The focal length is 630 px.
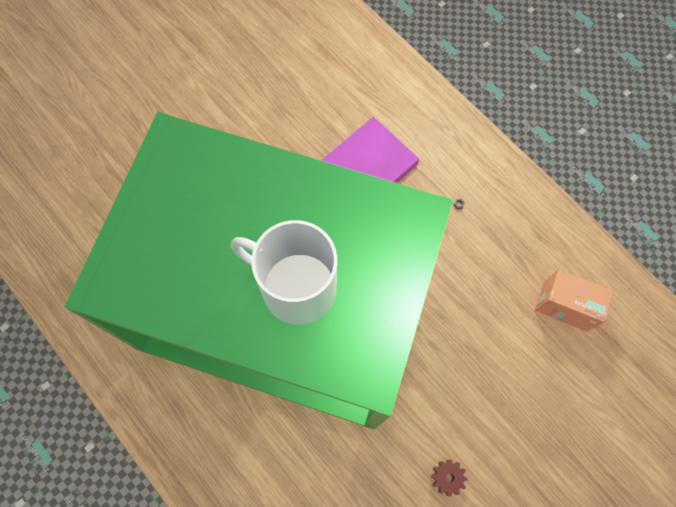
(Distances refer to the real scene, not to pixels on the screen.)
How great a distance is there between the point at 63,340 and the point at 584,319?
0.823m

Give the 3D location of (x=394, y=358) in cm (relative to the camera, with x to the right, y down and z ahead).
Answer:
(6.4, 12.0, 72.1)

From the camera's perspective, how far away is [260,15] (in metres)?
1.217

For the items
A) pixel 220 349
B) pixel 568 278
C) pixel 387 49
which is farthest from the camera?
pixel 387 49

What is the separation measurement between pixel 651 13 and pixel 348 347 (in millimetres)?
1870

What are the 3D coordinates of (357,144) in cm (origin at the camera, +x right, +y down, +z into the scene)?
(3.3, -19.1, 110.2)

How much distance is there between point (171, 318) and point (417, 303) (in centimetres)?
28.6

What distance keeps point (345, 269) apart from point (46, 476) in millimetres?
1226

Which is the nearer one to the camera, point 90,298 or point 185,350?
point 90,298

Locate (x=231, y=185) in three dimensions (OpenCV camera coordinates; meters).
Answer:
(-0.132, -0.085, 0.789)

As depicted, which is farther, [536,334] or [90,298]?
[536,334]

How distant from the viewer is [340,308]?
74.0 centimetres

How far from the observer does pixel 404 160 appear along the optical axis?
1.093 metres

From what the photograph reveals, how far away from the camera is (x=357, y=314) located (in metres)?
0.738

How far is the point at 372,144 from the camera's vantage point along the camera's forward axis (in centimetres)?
110.3

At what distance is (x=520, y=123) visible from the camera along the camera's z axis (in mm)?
1904

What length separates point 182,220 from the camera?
77.3cm

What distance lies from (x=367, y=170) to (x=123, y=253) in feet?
1.546

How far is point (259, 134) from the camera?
1135 millimetres

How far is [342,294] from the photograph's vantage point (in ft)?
2.445

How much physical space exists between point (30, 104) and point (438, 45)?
1.272 meters

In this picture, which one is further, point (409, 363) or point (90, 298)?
point (409, 363)

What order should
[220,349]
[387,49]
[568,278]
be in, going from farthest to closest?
[387,49] → [568,278] → [220,349]
